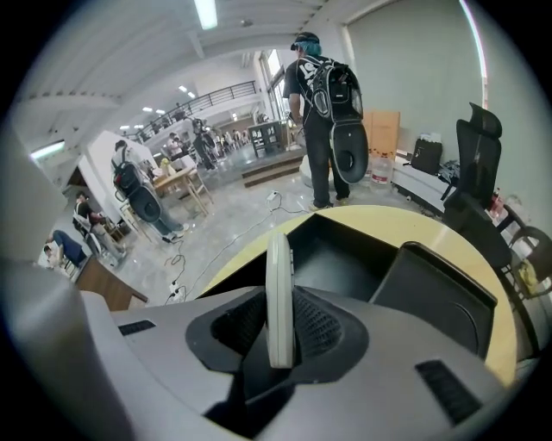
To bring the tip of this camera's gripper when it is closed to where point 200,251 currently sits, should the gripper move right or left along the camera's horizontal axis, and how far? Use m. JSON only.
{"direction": "left", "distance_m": 0.987}

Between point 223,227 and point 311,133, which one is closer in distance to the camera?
point 311,133

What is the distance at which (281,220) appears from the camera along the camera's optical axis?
1631 millimetres

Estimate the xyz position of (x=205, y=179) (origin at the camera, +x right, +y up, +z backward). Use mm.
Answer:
(-1920, 1163, -3094)

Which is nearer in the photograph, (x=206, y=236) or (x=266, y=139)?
(x=206, y=236)

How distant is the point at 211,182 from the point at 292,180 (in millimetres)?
2173

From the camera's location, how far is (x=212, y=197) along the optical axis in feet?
8.86

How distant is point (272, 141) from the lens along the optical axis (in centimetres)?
370.5

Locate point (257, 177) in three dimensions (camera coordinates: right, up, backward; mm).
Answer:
(-463, 1021, -2748)

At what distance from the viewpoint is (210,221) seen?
1.98 metres

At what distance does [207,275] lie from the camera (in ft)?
4.04

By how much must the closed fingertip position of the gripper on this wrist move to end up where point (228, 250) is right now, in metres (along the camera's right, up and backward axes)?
(-0.577, -0.255, -1.336)

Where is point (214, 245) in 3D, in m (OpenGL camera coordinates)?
(-0.811, -0.282, -1.544)

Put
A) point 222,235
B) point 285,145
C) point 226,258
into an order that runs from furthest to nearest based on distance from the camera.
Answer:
point 285,145 > point 222,235 > point 226,258

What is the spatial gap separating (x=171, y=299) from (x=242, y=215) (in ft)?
4.60

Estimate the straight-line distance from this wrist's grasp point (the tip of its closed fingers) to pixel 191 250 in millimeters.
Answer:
1889

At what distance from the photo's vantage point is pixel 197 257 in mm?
1449

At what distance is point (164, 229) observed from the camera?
1.67 meters

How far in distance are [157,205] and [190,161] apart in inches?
107.22

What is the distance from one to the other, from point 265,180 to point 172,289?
2.44 meters

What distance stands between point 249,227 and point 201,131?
10.840 ft

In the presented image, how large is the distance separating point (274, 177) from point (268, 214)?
124.3 cm

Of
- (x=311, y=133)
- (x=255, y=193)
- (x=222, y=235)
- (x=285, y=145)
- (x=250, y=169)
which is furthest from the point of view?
(x=285, y=145)

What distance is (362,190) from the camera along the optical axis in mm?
1668

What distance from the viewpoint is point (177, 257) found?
1500 mm

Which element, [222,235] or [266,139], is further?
[266,139]

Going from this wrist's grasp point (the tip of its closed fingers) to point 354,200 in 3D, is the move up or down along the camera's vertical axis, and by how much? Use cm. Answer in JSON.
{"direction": "up", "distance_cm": 35.8}
